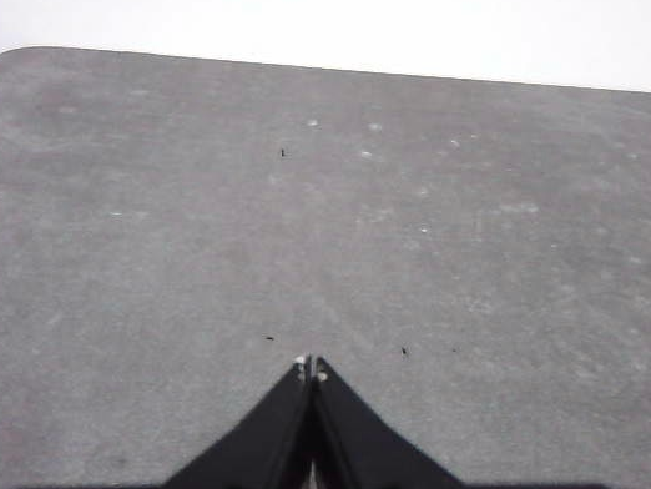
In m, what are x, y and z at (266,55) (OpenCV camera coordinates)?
(-0.075, -0.240, 0.726)

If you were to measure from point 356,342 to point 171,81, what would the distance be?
17.83 inches

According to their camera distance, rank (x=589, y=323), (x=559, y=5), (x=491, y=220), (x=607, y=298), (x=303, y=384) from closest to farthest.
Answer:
1. (x=303, y=384)
2. (x=589, y=323)
3. (x=607, y=298)
4. (x=491, y=220)
5. (x=559, y=5)

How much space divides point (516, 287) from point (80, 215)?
0.970 ft

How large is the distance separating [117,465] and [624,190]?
1.531 feet

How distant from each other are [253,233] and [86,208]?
120 millimetres

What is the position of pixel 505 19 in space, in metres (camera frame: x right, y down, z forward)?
(0.222, -0.277, 0.717)

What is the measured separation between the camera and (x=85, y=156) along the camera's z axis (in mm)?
462

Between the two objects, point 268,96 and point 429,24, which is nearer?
point 268,96

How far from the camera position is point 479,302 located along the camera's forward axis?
349mm

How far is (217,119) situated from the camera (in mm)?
559

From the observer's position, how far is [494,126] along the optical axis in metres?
0.616

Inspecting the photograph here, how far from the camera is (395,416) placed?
26.7 cm

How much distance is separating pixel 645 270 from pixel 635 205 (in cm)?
10.8

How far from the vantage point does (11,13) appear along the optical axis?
0.682 meters

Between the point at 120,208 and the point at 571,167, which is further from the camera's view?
the point at 571,167

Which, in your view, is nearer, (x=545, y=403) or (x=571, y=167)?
(x=545, y=403)

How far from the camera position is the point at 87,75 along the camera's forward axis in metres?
0.634

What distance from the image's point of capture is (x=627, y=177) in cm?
53.4

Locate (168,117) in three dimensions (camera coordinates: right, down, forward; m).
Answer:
(-0.152, -0.123, 0.550)

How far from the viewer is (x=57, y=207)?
0.393 m

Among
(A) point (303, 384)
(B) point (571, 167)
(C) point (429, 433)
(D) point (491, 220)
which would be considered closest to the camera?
(A) point (303, 384)

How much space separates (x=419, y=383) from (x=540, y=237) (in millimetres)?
193
